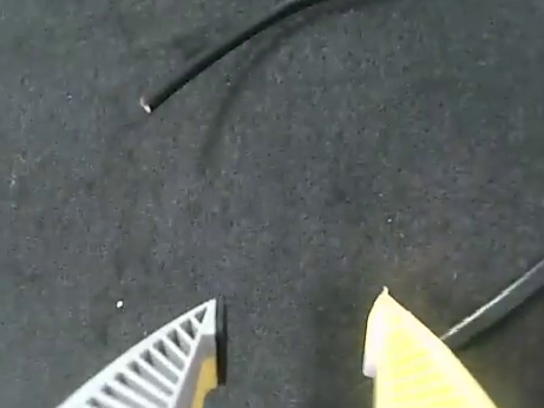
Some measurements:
Input: So how far is the surface at column 118, row 244 from the surface at column 503, row 373?
a) 2.9 cm b) 11.6 cm c) 5.8 cm
Output: b) 11.6 cm
Input: Need the closer of the surface at column 169, row 309 and the surface at column 524, row 379 to the camera.
a) the surface at column 524, row 379 b) the surface at column 169, row 309
Output: a) the surface at column 524, row 379
Input: Between the surface at column 503, row 373 and the surface at column 156, row 87, which is at greater depth?
a) the surface at column 156, row 87 b) the surface at column 503, row 373
Output: a) the surface at column 156, row 87
Input: Kindly provide the distance between the surface at column 524, row 379 and the surface at column 169, row 309.
a) 9.7 cm b) 45.7 cm c) 21.1 cm d) 4.5 cm
Output: a) 9.7 cm
Input: Quick one: depth of the surface at column 205, row 186?
a) 16.8 cm b) 10.7 cm
Output: a) 16.8 cm
